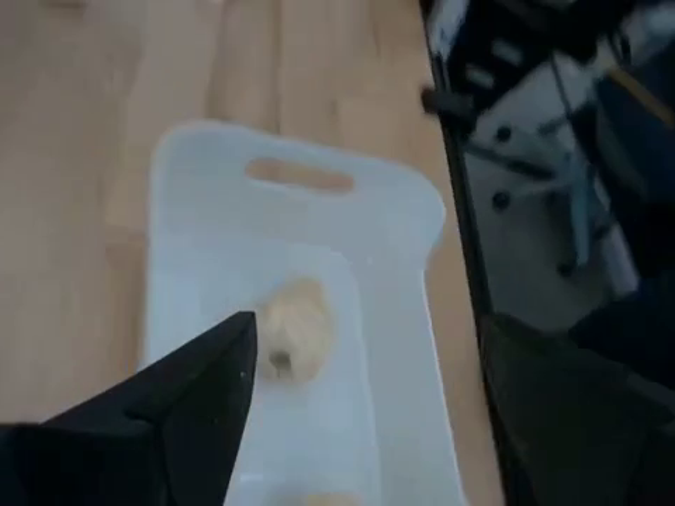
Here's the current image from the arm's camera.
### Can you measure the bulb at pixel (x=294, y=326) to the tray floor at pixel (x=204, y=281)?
60 millimetres

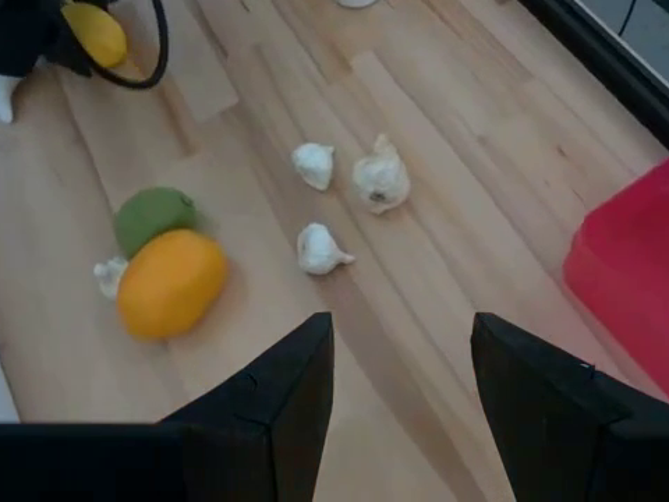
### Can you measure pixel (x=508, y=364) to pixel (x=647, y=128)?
334 millimetres

